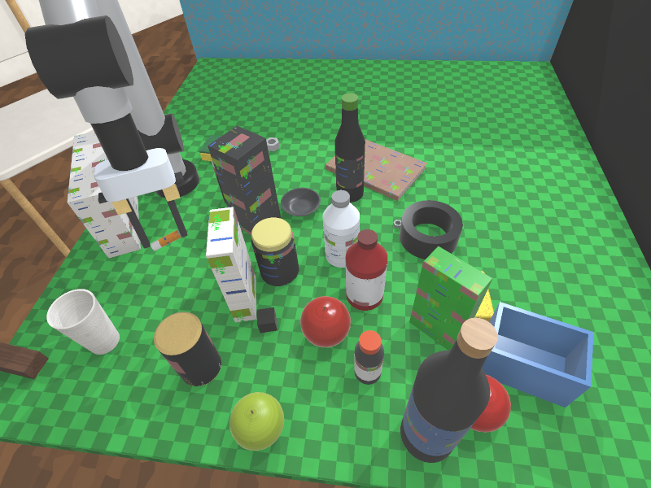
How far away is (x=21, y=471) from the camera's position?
1.14 metres

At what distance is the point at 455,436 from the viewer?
451 millimetres

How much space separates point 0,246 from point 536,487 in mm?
2044

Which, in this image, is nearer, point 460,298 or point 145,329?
point 460,298

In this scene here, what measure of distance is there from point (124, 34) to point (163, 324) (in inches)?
19.04

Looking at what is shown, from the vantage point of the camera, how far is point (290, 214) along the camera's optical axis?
2.746 feet

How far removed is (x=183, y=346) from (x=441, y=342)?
1.289ft

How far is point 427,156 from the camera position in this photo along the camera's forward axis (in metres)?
0.97

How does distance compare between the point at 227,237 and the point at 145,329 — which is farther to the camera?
the point at 145,329

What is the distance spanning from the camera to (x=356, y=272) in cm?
62.7

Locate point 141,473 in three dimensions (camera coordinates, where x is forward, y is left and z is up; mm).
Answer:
(1125, 513, -640)

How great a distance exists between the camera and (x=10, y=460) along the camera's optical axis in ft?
3.81

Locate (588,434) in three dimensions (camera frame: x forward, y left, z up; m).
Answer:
(0.563, -0.366, -0.266)

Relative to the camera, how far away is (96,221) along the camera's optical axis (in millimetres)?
737

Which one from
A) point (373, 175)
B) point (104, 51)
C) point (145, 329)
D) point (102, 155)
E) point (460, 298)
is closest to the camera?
point (104, 51)

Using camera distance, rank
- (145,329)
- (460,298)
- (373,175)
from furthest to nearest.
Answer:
(373,175) > (145,329) > (460,298)

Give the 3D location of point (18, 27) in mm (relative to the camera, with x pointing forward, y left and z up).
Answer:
(1443, 1097, 774)

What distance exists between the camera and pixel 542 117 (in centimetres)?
104.6

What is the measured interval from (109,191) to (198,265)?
0.25m

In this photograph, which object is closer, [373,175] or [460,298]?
[460,298]

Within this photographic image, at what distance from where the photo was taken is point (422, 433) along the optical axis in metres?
0.48

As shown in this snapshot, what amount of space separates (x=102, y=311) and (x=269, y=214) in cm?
34.3

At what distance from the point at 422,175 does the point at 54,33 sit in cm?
71.1
